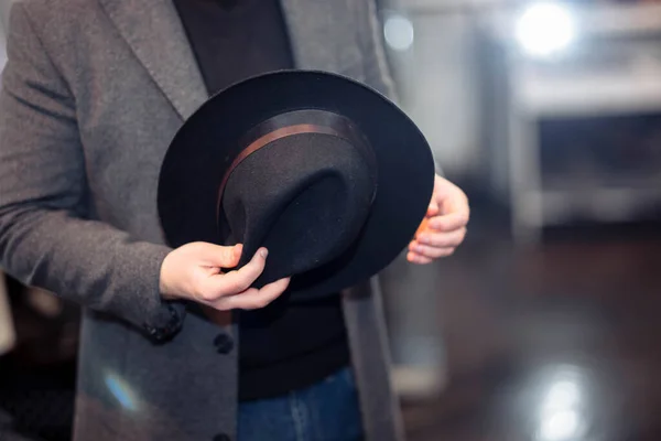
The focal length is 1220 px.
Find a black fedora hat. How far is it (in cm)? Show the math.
Pixel: (299, 179)
Edges: (162, 168), (431, 190)
Size in the image = √((431 − 162)² + (190 − 168)²) = 270 px
True size ≈ 32.0 cm
Distance from the camera = focal length × true size ÷ size in the image = 1220 × 32.0 ÷ 270 = 144.6 cm
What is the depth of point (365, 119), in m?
1.468
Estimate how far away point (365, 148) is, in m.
1.469
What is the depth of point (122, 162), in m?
1.582
